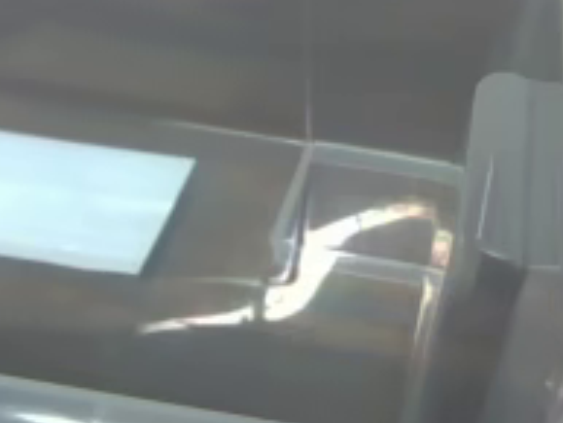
sensor-to-pixel (x=33, y=103) distance ... 0.426 meters
distance from camera to pixel (x=100, y=36) ... 0.401 meters
sensor-to-pixel (x=281, y=211) distance ... 0.376 meters
pixel (x=342, y=156) distance from lens ... 0.407 meters
pixel (x=77, y=296) depth value ... 0.338 meters
pixel (x=415, y=39) depth value ... 0.369 meters
